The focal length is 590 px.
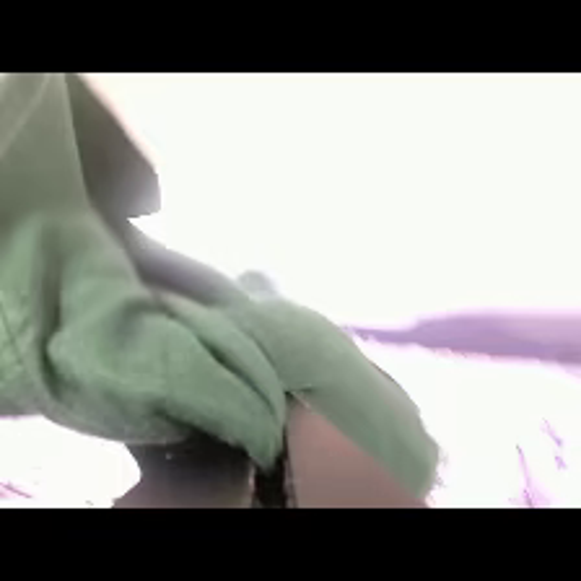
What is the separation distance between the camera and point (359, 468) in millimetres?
114

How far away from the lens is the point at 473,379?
0.815 meters
